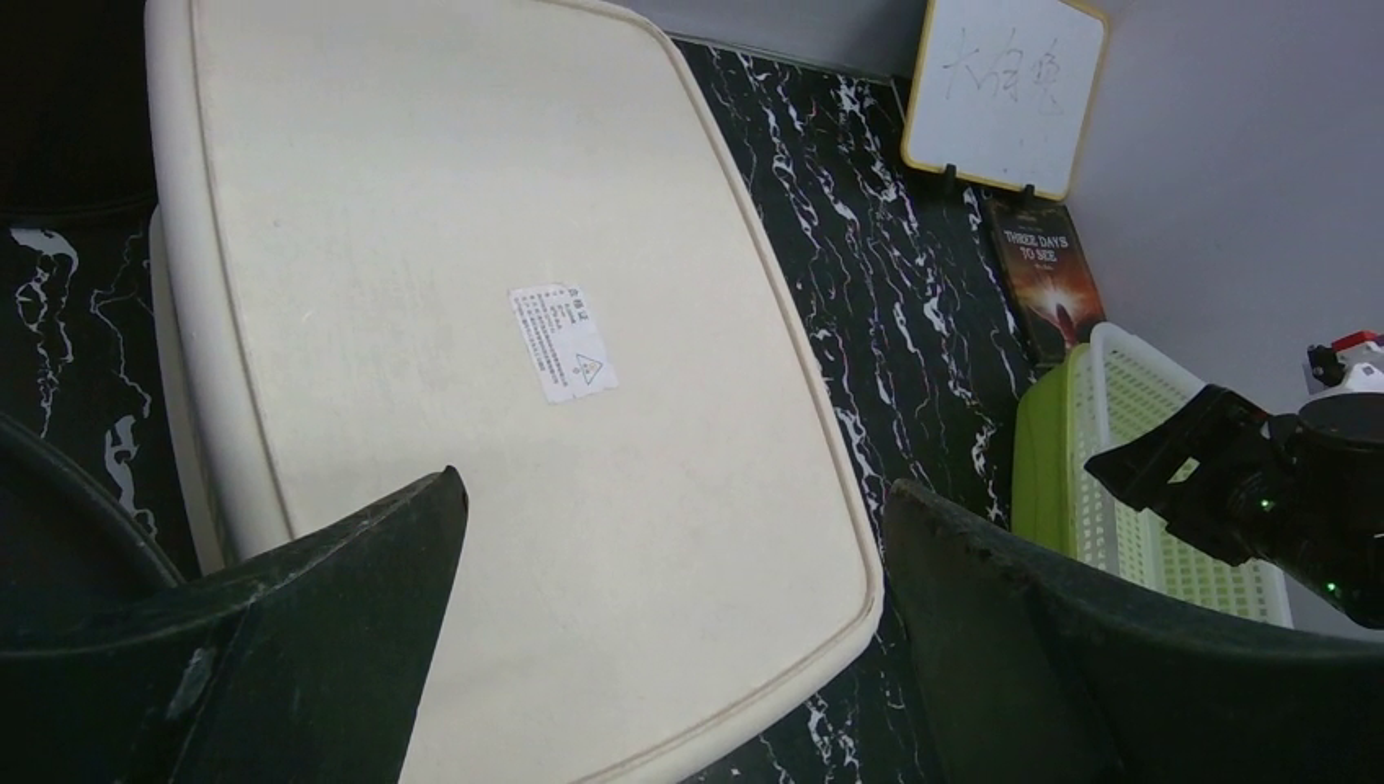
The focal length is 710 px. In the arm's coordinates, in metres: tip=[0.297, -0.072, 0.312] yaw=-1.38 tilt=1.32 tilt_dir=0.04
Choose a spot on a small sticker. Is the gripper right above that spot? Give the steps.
Small sticker: at (550, 306)
Spot straight below the gripper: (510, 565)
Error right in the picture ≈ 0.006 m
Error up in the picture ≈ 0.100 m
Picture right, in the arm's axes = (cos(yaw), sin(yaw)) = (cos(-1.38), sin(-1.38)) = (0.190, -0.982)
Picture up, in the arm's axes = (-sin(yaw), cos(yaw)) = (0.982, 0.190)
Move = error right × picture right + error up × picture up = 0.006 × (0.190, -0.982) + 0.100 × (0.982, 0.190) = (0.099, 0.013) m
Goal = tip + move = (0.297, -0.072) + (0.099, 0.013) = (0.396, -0.059) m
Length of the move = √(0.099² + 0.013²) = 0.100 m
Lined up (within 0.02 m)? 0.100 ≥ 0.02, so no
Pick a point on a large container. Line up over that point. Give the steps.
Large container: at (444, 162)
Spot straight below the gripper: (510, 565)
Error right in the picture ≈ -0.042 m
Error up in the picture ≈ 0.150 m
Picture right, in the arm's axes = (cos(yaw), sin(yaw)) = (cos(-1.38), sin(-1.38)) = (0.190, -0.982)
Picture up, in the arm's axes = (-sin(yaw), cos(yaw)) = (0.982, 0.190)
Move = error right × picture right + error up × picture up = -0.042 × (0.190, -0.982) + 0.150 × (0.982, 0.190) = (0.139, 0.070) m
Goal = tip + move = (0.297, -0.072) + (0.139, 0.070) = (0.436, -0.002) m
Length of the move = √(0.139² + 0.070²) = 0.156 m
Lined up before the move (within 0.02 m)? 0.156 ≥ 0.02, so no
